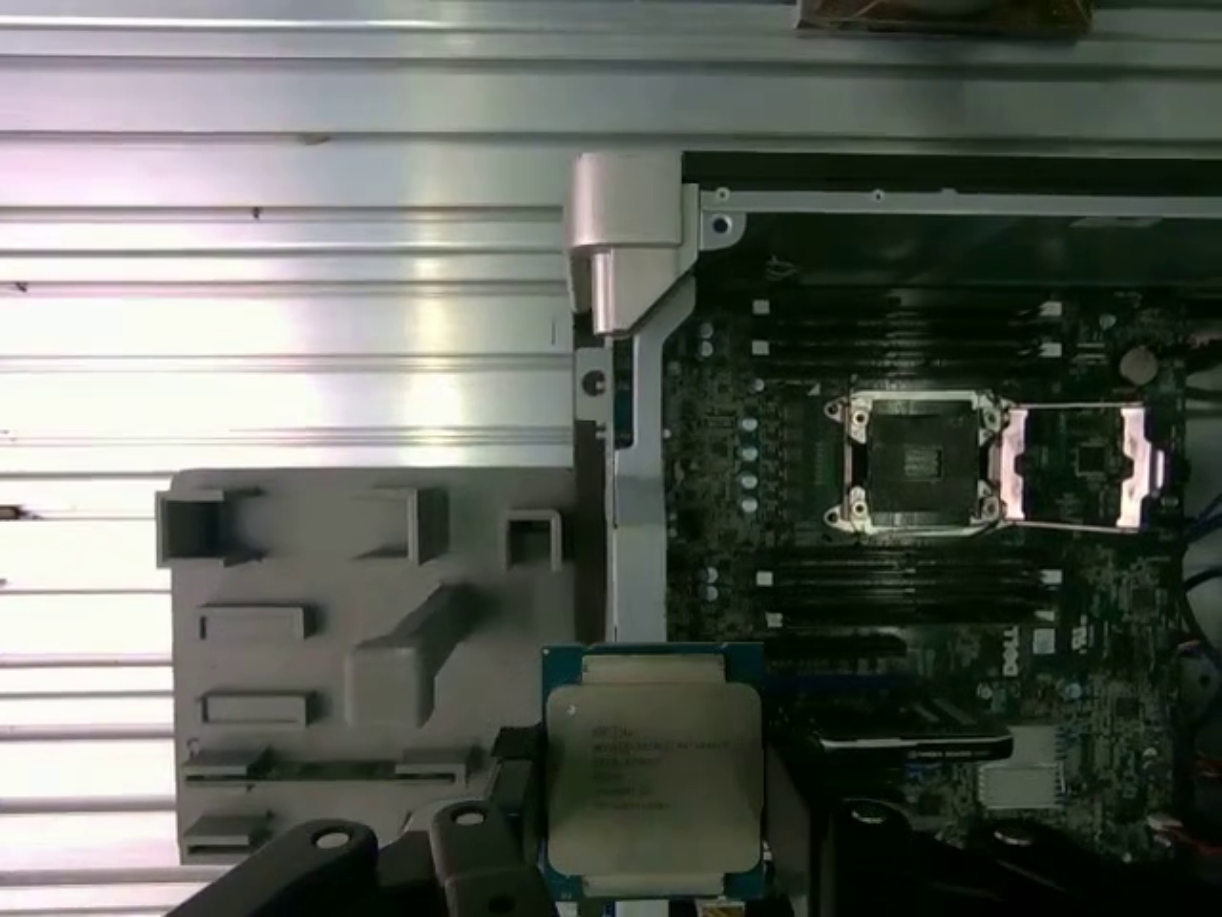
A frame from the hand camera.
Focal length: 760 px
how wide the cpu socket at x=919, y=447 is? ~8.0 centimeters.
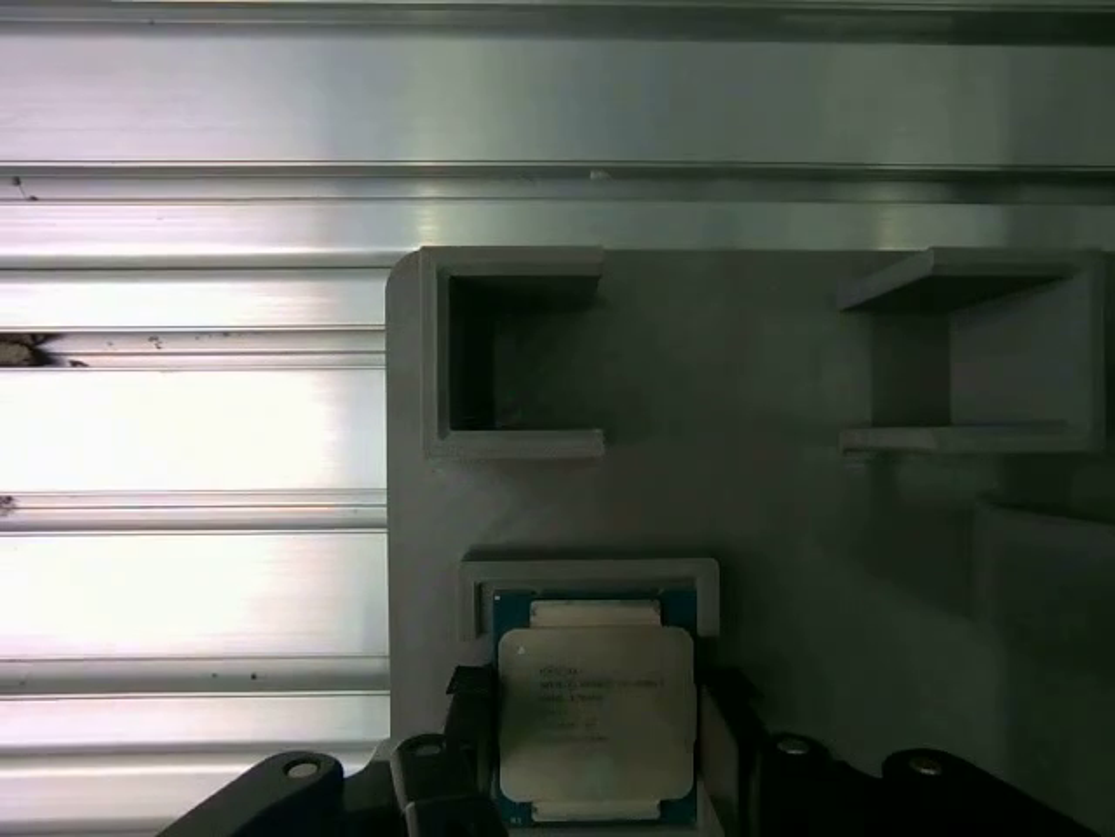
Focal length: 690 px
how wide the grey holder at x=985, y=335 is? ~4.6 centimeters.
